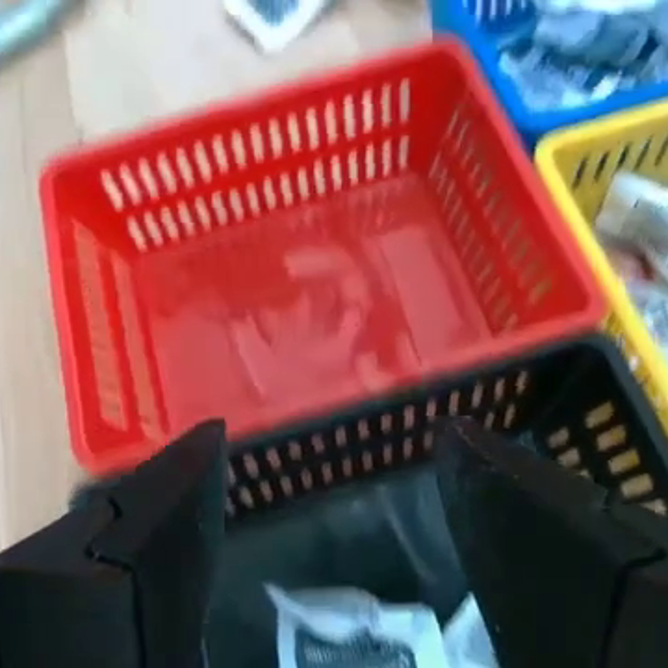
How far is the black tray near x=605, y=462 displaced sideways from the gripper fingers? 0.084 meters to the right
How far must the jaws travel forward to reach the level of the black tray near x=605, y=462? 0.050 meters
